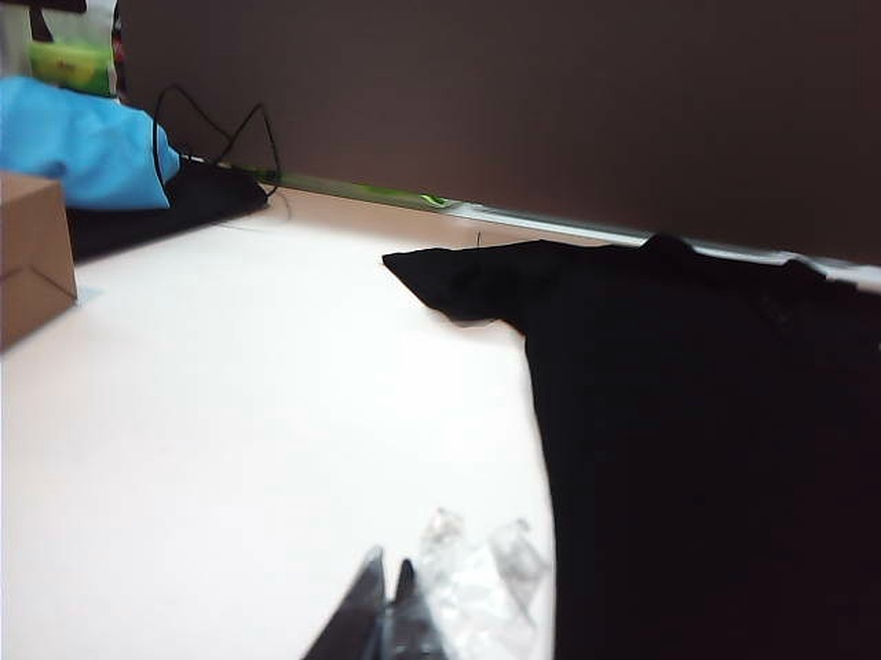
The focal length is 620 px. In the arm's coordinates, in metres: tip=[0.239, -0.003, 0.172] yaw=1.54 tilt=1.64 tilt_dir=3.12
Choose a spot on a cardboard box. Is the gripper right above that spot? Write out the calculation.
Cardboard box: at (32, 253)
Spot straight below the gripper: below the image
Offset right in the image: about -0.253 m
Offset up in the image: about 0.314 m
Image right, in the arm's axes = (cos(yaw), sin(yaw)) = (cos(1.54), sin(1.54)) = (0.031, 1.000)
Image up, in the arm's axes = (-sin(yaw), cos(yaw)) = (-1.000, 0.031)
Move = offset right * image right + offset up * image up = -0.253 * (0.031, 1.000) + 0.314 * (-1.000, 0.031) = (-0.322, -0.243) m
Goal = tip + move = (0.239, -0.003) + (-0.322, -0.243) = (-0.083, -0.246) m
Length of the move = sqrt((-0.322)^2 + (-0.243)^2) = 0.403 m
Lined up (within 0.02 m)? 0.403 >= 0.02, so no
